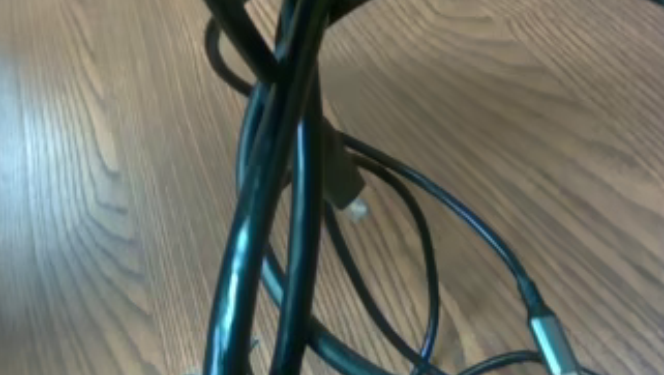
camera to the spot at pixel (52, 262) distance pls I'd say 46.6 cm.
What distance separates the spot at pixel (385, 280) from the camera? The camera is 37.5 cm from the spot at pixel (385, 280).
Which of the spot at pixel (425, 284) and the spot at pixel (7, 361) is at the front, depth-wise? The spot at pixel (425, 284) is the nearer one.
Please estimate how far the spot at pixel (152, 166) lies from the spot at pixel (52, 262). roughly 9.9 cm
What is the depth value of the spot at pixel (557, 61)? Its depth is about 42.4 cm.
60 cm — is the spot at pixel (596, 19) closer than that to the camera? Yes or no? yes
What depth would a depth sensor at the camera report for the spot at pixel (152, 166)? I'd estimate 48.7 cm.
